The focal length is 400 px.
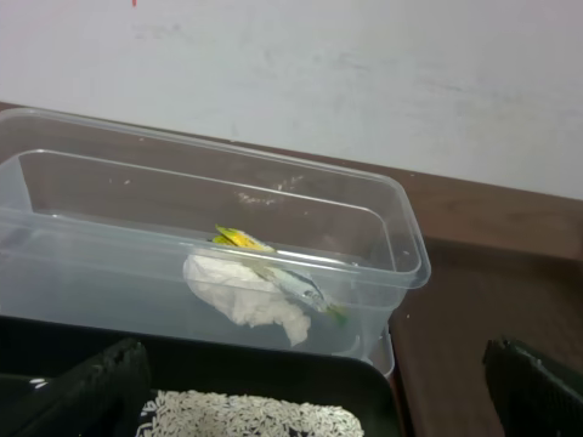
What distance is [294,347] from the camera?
281 millimetres

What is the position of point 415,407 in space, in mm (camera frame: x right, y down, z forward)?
(86, 131, 266)

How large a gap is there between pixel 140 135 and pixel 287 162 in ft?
0.394

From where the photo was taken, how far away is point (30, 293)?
26.4cm

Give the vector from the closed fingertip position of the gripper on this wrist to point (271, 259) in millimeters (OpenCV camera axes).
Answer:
(-16, -10, 134)

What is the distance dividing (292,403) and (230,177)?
185 millimetres

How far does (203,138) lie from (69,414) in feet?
1.813

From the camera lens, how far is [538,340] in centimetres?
34.1

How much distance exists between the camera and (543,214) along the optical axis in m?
0.573

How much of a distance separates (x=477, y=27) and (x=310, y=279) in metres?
0.470

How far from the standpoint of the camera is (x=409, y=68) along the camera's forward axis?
54.3 cm

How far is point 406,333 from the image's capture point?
1.060 feet

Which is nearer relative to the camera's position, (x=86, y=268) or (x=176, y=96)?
(x=86, y=268)

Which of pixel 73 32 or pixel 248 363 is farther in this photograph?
pixel 73 32

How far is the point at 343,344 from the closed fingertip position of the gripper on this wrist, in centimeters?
19.6

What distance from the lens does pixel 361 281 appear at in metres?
0.234

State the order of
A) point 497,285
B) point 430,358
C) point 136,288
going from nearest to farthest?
1. point 136,288
2. point 430,358
3. point 497,285

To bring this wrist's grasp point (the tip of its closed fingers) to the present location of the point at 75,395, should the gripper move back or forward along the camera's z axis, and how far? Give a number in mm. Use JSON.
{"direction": "back", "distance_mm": 26}

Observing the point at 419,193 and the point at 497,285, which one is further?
the point at 419,193

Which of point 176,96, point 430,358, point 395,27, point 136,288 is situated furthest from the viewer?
point 176,96

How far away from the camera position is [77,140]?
32.9 cm

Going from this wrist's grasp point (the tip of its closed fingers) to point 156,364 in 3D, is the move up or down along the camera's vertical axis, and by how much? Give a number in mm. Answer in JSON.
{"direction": "down", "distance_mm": 56}

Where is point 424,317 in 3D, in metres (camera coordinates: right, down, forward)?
(0.118, 0.088, 0.344)

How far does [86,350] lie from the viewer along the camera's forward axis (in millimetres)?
238

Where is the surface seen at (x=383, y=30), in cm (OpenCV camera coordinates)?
(12.3, -25.1, 51.9)

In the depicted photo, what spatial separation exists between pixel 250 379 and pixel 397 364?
11.6cm

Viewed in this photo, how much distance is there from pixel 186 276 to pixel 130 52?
16.56 inches
